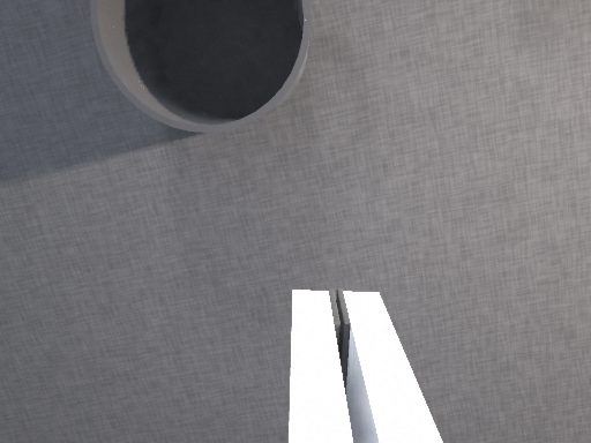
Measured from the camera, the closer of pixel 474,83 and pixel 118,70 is pixel 118,70.
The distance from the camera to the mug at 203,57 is 27.4 centimetres.
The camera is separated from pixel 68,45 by 27.7 centimetres.
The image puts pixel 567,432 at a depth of 34.1 centimetres.
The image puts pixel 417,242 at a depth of 30.5 centimetres.
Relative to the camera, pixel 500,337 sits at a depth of 32.2 centimetres.
